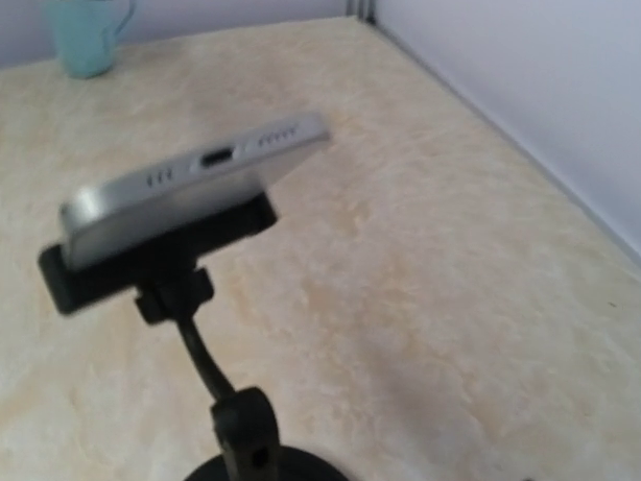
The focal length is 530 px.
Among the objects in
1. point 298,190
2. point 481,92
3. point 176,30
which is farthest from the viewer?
point 176,30

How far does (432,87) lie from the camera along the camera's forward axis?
63.8 cm

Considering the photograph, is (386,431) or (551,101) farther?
(551,101)

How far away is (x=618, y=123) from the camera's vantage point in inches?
17.70

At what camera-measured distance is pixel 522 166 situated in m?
0.52

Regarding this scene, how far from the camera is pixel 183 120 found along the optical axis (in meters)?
0.56

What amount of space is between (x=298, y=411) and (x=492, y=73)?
1.555ft

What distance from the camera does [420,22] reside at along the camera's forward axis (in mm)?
719

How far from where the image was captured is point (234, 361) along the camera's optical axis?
13.30 inches

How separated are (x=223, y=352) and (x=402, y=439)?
12.7 cm

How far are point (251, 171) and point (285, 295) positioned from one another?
25.4 centimetres

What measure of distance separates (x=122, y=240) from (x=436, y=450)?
0.23 meters

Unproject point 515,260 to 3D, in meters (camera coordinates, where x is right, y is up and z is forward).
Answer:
(0.158, -0.016, 0.419)

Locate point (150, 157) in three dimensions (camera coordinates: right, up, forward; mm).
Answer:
(-165, 81, 502)

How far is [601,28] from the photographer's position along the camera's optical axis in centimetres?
43.8

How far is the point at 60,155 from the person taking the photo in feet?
1.64

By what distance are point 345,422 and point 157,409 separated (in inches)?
4.50

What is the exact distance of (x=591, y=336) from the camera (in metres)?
0.36

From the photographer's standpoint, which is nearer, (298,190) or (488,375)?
(488,375)

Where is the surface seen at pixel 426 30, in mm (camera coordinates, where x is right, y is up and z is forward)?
(148, 293, 710)

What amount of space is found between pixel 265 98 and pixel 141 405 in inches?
15.36

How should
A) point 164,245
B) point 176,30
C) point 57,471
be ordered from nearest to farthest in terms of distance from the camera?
1. point 164,245
2. point 57,471
3. point 176,30

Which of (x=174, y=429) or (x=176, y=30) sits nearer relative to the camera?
(x=174, y=429)
